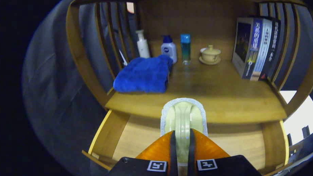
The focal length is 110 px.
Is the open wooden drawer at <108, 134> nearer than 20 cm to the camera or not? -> no
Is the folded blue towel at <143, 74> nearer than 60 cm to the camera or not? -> yes
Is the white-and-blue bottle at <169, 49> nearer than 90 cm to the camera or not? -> yes
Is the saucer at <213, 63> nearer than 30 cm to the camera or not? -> no
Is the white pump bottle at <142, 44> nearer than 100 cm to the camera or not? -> yes
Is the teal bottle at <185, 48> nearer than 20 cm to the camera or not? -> no
